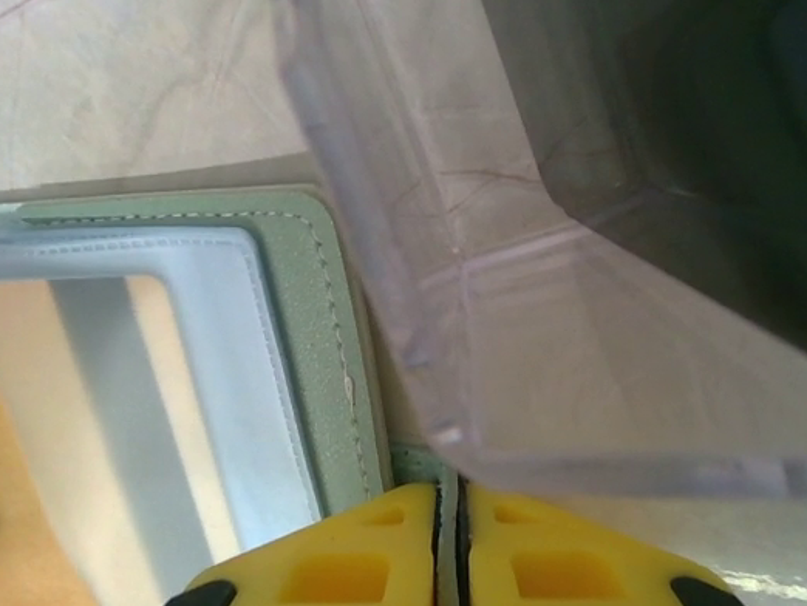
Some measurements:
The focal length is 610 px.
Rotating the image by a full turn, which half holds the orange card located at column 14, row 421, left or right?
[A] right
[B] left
[B]

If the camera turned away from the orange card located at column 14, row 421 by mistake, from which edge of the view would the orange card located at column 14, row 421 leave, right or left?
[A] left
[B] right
[A]

